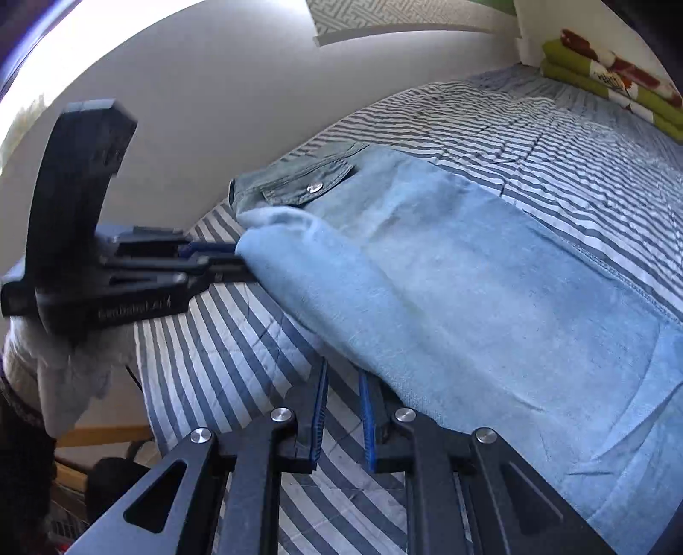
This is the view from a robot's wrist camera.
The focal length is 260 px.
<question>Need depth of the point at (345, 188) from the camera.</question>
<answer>28.8 cm.</answer>
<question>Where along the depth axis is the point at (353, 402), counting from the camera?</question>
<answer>17.5 cm.</answer>
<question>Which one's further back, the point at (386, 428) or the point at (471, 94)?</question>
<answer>The point at (471, 94).</answer>
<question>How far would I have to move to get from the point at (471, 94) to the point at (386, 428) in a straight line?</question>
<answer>79.1 cm.</answer>
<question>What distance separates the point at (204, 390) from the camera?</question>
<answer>22.5 cm.</answer>
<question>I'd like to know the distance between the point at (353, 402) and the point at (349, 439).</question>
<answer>2.7 cm.</answer>
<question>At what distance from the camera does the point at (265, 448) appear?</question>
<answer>6.1 cm.</answer>
